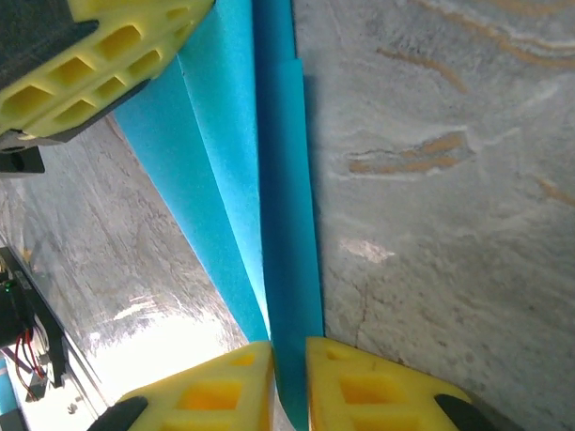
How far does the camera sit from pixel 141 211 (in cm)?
15.3

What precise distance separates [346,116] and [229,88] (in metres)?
0.033

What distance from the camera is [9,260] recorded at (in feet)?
1.352

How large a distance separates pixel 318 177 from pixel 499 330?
0.046 meters

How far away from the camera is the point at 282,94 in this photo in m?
0.082

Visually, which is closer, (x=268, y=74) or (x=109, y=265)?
(x=268, y=74)

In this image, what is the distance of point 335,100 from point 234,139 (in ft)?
0.102

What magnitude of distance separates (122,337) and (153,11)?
176 mm

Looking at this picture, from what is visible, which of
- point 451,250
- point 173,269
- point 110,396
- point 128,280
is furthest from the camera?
point 110,396

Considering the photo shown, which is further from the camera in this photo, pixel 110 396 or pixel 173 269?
pixel 110 396

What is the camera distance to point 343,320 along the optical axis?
8.6 cm

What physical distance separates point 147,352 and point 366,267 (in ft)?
0.469

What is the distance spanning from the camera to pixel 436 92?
62mm

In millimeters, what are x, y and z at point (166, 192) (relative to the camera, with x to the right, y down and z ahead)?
(-43, -8, 132)

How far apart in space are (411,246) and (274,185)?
35mm

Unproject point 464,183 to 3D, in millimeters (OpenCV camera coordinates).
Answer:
(30, -5, 62)

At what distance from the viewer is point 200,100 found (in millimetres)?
102

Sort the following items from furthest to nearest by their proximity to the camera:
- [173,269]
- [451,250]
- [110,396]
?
1. [110,396]
2. [173,269]
3. [451,250]

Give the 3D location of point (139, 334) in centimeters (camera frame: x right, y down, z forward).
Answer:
(-7.4, 6.0, 18.2)

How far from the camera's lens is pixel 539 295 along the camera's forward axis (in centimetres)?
5.7

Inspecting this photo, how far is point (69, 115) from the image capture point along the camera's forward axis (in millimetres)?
101

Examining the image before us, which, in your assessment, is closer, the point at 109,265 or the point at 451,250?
the point at 451,250

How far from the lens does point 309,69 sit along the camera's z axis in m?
0.080
